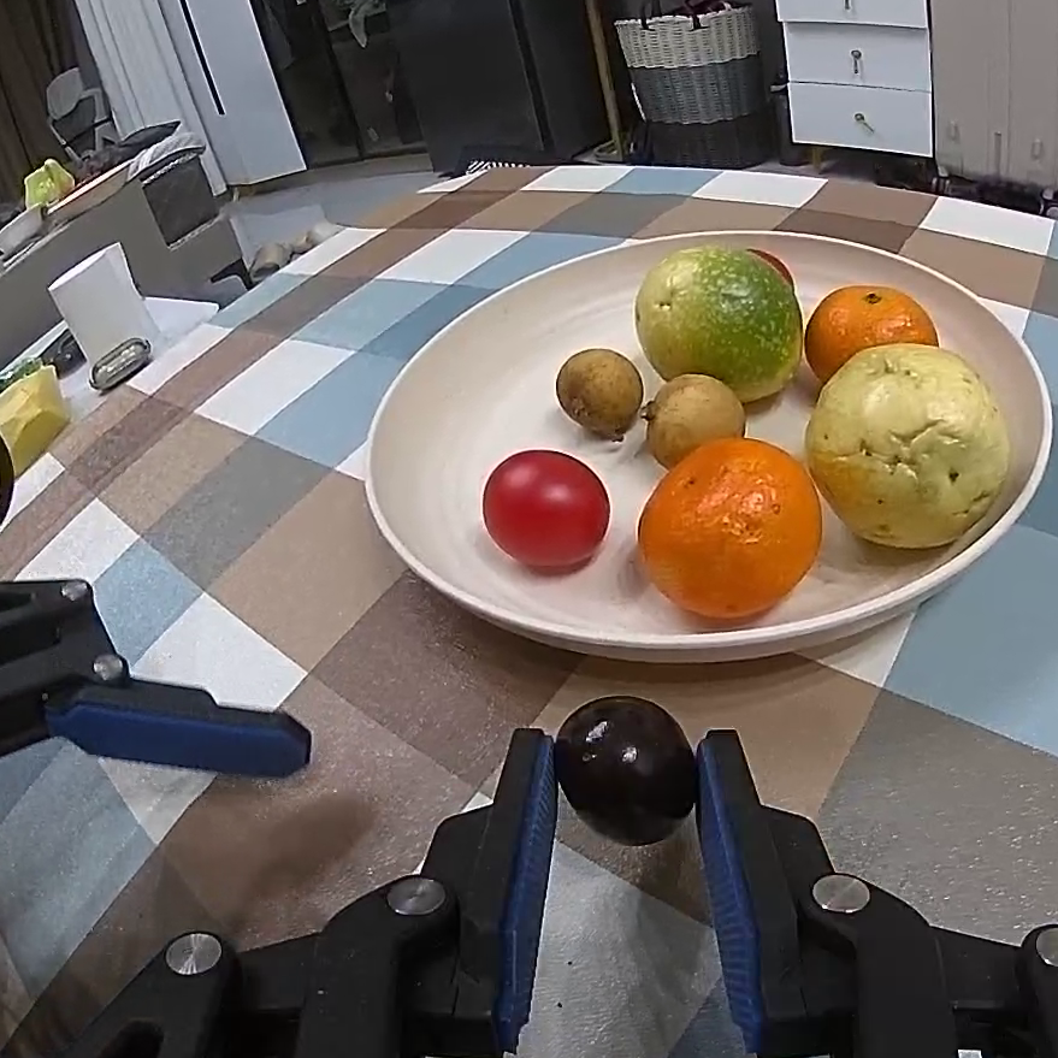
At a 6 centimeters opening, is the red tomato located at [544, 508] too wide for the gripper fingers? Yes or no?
No
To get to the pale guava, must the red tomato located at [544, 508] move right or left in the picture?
Right
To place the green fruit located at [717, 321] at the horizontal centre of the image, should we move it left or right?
Left
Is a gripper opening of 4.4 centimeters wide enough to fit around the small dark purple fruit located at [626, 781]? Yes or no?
Yes
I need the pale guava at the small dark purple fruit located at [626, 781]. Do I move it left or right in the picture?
Left
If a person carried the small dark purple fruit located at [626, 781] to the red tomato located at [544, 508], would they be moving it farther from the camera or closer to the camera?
Farther
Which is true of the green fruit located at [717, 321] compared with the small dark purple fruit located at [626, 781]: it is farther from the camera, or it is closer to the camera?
Farther
